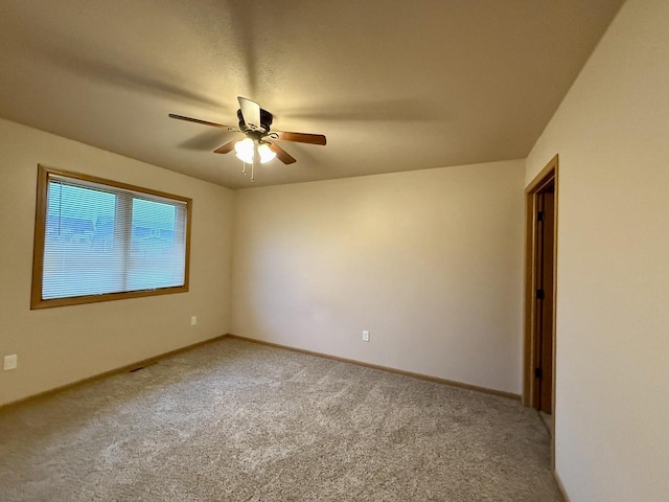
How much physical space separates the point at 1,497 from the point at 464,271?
3773mm

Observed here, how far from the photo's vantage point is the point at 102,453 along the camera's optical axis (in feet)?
6.22

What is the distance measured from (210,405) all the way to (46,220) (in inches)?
90.6

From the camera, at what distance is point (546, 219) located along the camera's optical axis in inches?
103

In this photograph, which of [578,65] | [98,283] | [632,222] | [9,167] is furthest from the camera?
[98,283]

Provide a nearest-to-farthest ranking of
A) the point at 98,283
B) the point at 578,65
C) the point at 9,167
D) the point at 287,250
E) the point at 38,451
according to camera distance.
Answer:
1. the point at 578,65
2. the point at 38,451
3. the point at 9,167
4. the point at 98,283
5. the point at 287,250

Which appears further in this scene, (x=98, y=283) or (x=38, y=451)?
(x=98, y=283)

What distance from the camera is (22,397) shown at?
2.46 meters

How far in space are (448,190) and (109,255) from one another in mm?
3860

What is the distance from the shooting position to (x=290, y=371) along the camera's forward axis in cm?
334

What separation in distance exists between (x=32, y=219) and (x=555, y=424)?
14.5 ft

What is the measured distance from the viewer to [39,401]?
8.24 feet

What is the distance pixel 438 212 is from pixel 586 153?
1.76 metres

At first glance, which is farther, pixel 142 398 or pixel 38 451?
pixel 142 398

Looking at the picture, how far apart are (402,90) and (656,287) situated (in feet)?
5.03

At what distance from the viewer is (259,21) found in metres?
1.26

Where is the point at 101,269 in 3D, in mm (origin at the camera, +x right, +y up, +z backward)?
(-2524, -199, -3045)

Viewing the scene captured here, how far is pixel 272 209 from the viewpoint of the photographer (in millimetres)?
4293

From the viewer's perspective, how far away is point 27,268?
2508mm

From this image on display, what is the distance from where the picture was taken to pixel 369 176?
3609mm

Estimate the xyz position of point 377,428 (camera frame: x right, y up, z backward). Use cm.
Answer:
(35, -144, -227)

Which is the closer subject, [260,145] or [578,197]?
[578,197]

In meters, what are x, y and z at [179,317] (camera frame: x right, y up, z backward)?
(-2.12, -0.91, -3.83)
